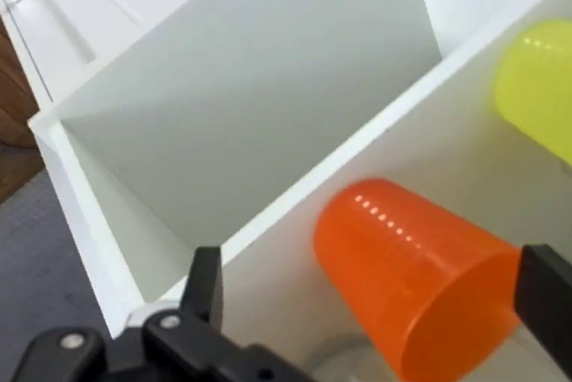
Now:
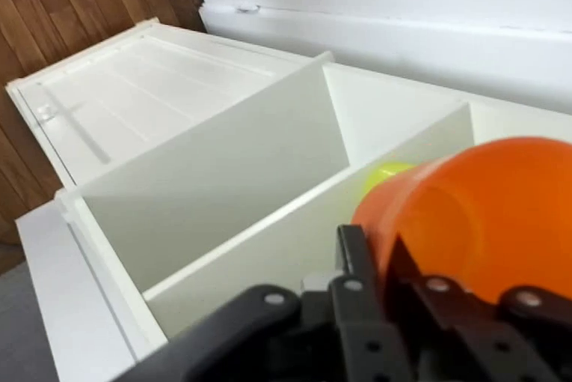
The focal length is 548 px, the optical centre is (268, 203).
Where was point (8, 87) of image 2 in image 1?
out of view
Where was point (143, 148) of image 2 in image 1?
[133, 37]
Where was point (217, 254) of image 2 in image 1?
[264, 232]
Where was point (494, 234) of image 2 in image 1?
out of view
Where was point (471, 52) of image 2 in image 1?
out of view
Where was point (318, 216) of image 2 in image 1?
[425, 139]
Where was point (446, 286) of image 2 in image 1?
on the gripper
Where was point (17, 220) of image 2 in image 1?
[29, 120]
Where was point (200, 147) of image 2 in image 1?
[214, 23]
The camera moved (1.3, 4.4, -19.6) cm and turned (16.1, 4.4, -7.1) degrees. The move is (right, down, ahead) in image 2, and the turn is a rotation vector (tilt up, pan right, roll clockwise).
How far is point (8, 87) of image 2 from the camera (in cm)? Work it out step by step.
In image 1: out of view, so can't triangulate
Estimated depth ≈ 129.0 cm
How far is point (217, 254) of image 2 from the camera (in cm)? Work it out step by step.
In image 1: (264, 232)
Lens distortion: small
With the camera's turn undone = (264, 232) rotated by (-16.1, -4.4, 7.1) degrees = (206, 390)
Parallax in y = 390 − 254 = 136 px
Pixels from centre = 390 − 203 = 187 px
Depth = (focal length × move down − pixels from centre × move ahead) ÷ parallax = (548 × 4.4 − 187 × (-19.6)) ÷ 136 = (2411.2 − (-3665.2)) ÷ 136 = 6076.4 ÷ 136 = 44.7 cm
